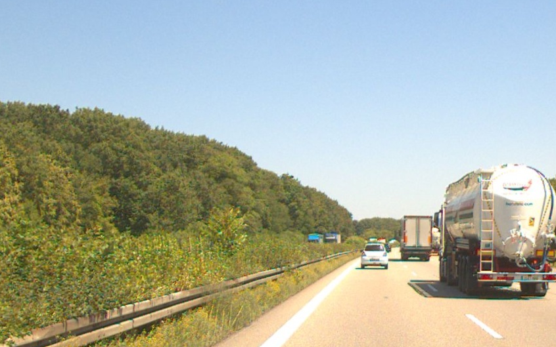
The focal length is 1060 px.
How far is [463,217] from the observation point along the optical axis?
34373 mm

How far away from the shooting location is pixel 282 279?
31.7 meters

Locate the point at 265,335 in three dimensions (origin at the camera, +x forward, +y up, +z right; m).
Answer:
(17.40, -2.53, -0.19)

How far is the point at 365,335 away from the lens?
57.3ft

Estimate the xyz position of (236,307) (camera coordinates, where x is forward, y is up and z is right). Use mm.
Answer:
(19430, -2344, -759)

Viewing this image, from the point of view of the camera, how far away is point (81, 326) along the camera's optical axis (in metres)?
11.0

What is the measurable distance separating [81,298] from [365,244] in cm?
5308

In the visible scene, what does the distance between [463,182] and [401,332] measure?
62.6ft

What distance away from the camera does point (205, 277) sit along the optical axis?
1981 cm

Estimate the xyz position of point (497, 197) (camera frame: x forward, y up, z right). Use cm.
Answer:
(2904, -62, 607)

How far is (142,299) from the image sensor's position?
1394 cm

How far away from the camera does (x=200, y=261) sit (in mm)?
20538

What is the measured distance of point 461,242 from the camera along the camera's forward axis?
35.8 m

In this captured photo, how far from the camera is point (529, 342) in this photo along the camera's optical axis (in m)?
16.3

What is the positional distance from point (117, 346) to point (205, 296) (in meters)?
6.94
